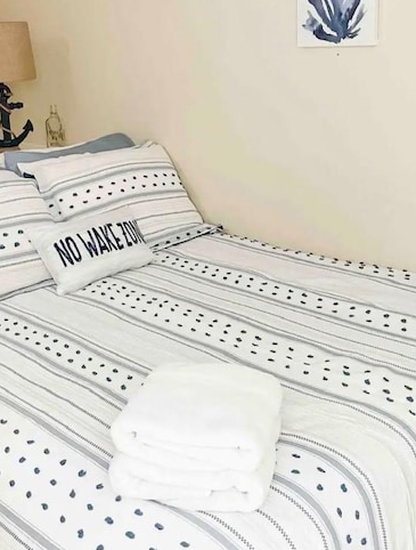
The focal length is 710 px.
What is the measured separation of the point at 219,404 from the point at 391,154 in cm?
121

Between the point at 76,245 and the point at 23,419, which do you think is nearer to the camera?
the point at 23,419

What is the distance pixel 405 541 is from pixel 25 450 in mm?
725

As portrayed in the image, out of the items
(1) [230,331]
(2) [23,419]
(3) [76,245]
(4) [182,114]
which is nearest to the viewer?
(2) [23,419]

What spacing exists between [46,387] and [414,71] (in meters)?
1.37

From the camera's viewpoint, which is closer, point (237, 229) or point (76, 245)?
point (76, 245)

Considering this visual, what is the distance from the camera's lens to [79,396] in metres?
1.54

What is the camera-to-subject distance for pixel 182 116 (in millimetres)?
2677

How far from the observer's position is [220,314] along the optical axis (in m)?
1.95

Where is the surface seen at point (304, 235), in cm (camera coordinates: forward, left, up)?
(248, -34, 14)

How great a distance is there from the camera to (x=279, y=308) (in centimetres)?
197

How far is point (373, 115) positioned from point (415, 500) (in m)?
1.22

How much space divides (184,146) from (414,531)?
172cm

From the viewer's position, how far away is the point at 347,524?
1247 mm

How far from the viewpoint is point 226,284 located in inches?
85.4

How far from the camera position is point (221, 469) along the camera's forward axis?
3.89 feet

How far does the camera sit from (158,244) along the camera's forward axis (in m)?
2.53

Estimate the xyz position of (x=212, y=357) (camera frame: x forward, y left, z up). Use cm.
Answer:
(170, -1, -19)

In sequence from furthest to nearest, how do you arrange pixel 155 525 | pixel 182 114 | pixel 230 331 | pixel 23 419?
pixel 182 114
pixel 230 331
pixel 23 419
pixel 155 525

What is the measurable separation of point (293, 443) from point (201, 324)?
60 cm

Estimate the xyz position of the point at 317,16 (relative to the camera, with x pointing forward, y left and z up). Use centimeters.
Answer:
(219, -34, 81)

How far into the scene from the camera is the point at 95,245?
2231 millimetres
